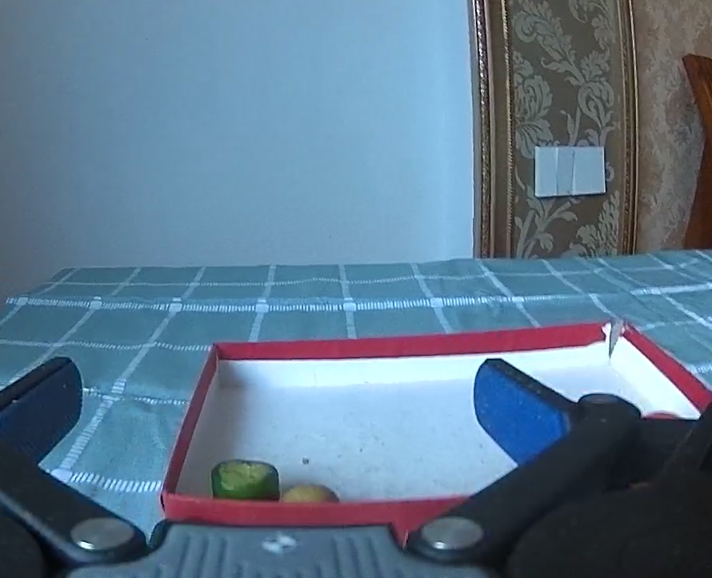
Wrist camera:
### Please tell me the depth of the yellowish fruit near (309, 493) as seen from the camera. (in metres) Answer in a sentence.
I'd estimate 0.265 metres.

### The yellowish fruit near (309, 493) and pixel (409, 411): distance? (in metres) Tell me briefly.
Just about 0.141 metres.

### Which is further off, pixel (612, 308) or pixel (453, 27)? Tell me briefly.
Looks like pixel (453, 27).

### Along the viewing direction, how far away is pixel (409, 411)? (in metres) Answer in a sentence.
The camera is 0.393 metres from pixel (409, 411).

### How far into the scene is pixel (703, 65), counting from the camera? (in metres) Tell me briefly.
About 1.139 metres.

